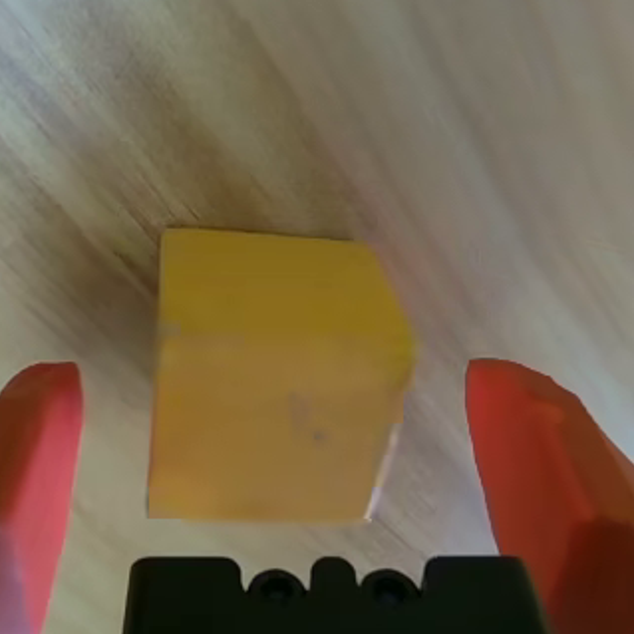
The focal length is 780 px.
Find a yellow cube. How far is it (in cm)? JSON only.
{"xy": [287, 356], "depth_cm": 11.9}
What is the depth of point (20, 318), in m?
0.155
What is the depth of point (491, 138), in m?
0.143
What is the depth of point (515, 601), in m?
0.077
